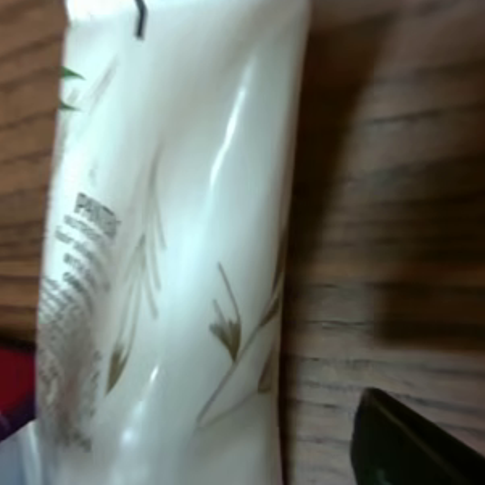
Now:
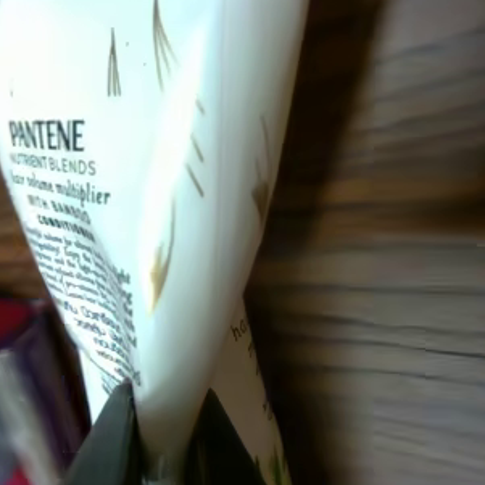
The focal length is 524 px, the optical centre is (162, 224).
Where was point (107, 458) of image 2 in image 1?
on the gripper
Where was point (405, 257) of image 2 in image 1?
out of view
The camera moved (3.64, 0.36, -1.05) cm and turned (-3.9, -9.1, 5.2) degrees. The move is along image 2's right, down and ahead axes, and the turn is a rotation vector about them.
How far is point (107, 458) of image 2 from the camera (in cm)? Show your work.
Match in image 1: it moves with the camera, so can't triangulate
Estimated depth ≈ 6.7 cm
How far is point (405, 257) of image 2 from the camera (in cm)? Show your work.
Match in image 1: out of view, so can't triangulate
Estimated depth ≈ 10.1 cm
